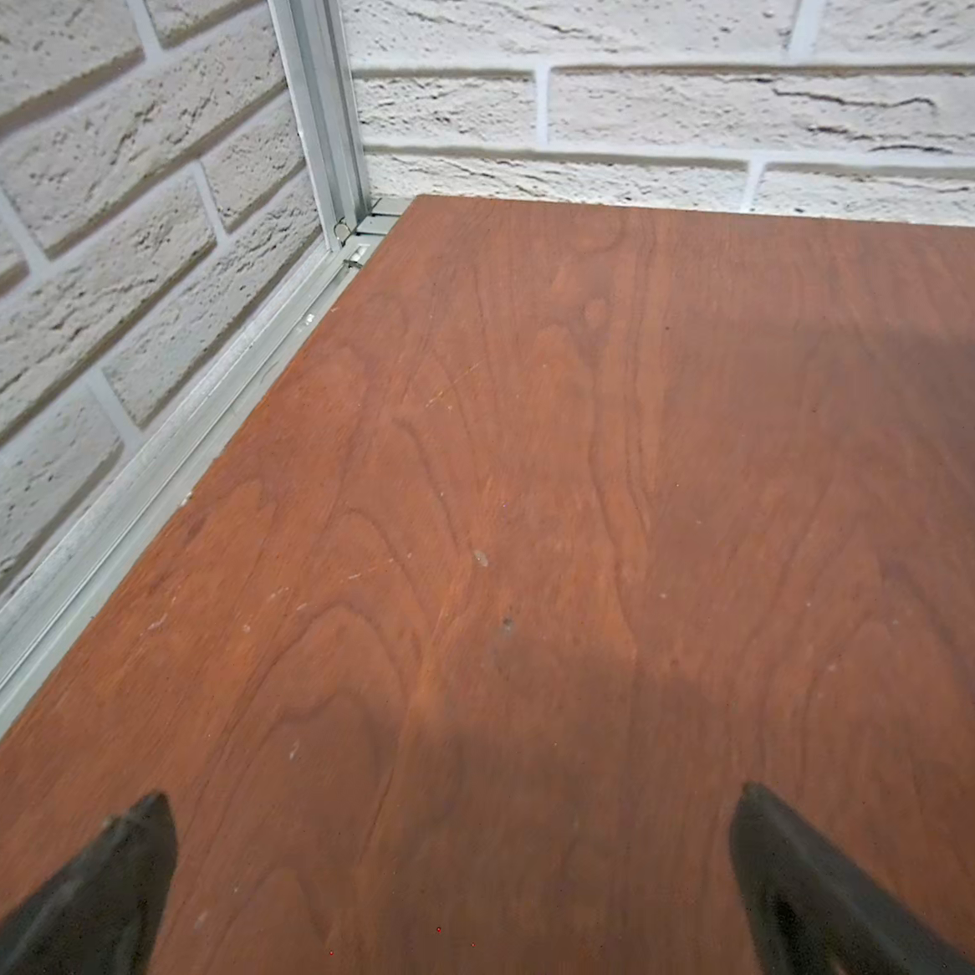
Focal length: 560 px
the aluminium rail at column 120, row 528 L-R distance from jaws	16 centimetres to the left
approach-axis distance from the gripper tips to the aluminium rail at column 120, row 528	17 centimetres
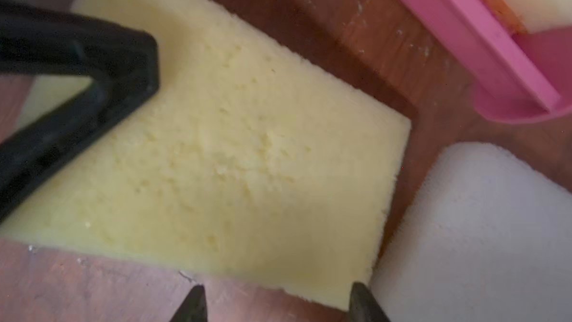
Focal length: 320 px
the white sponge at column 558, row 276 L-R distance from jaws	9 centimetres to the right
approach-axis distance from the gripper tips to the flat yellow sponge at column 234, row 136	2 centimetres
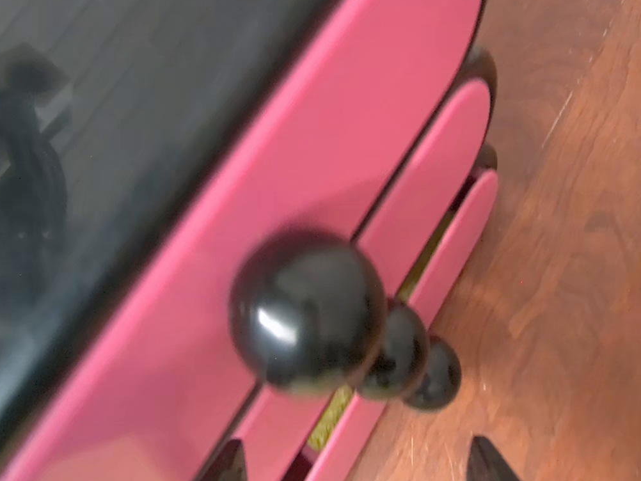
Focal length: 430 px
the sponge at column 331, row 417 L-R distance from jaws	1 centimetre to the left
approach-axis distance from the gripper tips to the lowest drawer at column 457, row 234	10 centimetres
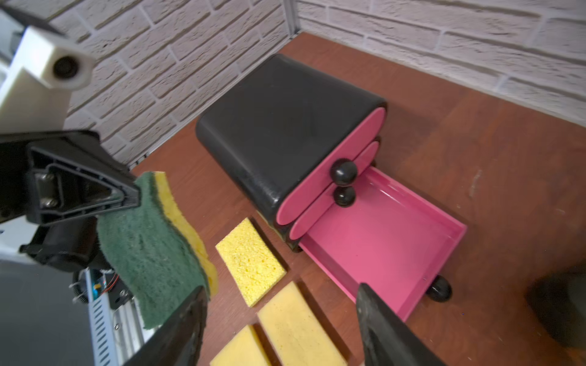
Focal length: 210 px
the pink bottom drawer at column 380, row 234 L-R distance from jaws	16 centimetres to the right
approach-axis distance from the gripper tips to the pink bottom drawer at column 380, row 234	20 centimetres
